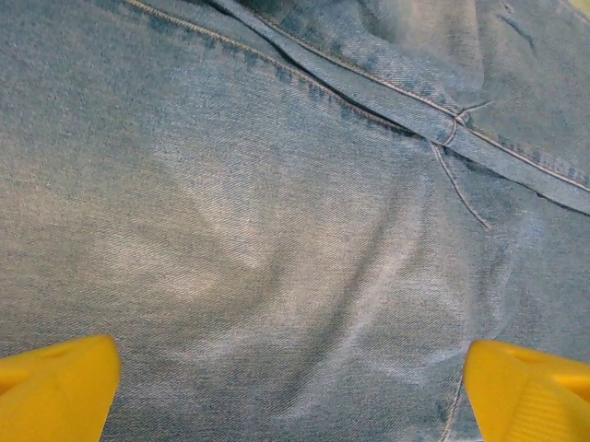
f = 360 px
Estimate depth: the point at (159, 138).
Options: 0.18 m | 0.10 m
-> 0.18 m
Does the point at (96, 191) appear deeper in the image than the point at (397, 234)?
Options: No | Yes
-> No
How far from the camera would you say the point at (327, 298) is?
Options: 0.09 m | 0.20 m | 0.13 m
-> 0.20 m
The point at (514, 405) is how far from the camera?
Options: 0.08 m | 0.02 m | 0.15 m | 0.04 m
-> 0.08 m
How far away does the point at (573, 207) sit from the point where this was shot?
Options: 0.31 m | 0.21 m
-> 0.31 m
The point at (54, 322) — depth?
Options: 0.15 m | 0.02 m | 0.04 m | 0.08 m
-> 0.15 m
